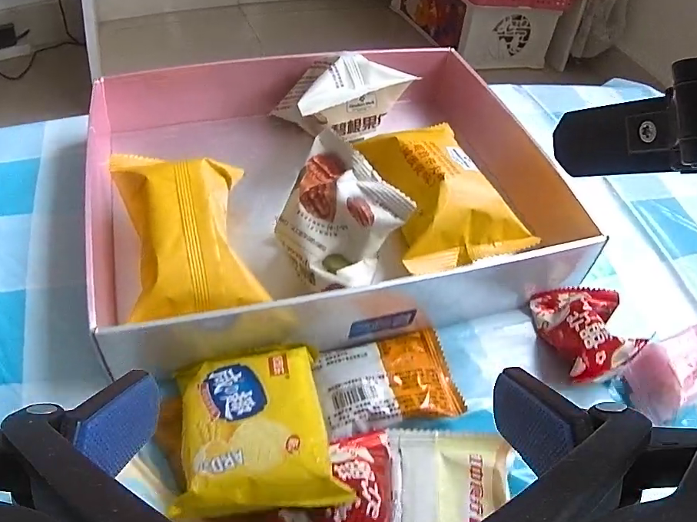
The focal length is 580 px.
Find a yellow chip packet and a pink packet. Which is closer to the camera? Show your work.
Yellow chip packet: pixel (250, 430), depth ≈ 19.4 cm
Pink packet: pixel (688, 368), depth ≈ 24.2 cm
Compare the depths: 19.4 < 24.2
Closer to the camera: yellow chip packet
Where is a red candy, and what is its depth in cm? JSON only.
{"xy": [581, 330], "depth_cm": 25.0}
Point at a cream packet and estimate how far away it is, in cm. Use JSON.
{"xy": [469, 484], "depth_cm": 21.3}
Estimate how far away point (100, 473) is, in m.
0.074
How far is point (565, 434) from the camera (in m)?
0.096
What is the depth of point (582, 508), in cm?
6.7
